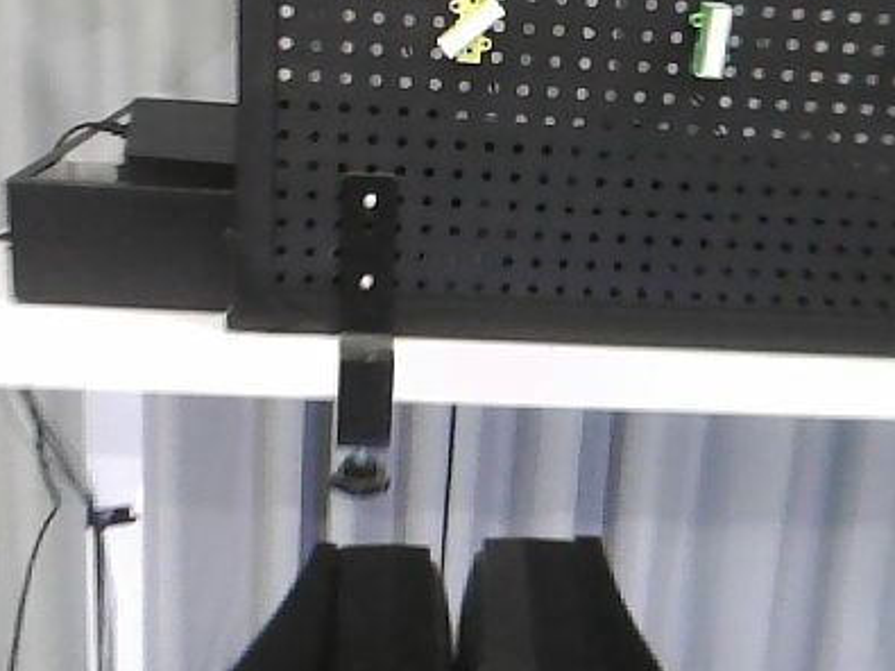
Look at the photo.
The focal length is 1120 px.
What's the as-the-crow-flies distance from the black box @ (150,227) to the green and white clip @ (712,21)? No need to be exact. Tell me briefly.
Estimated: 33cm.

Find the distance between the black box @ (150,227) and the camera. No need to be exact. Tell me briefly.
It's 65cm away.

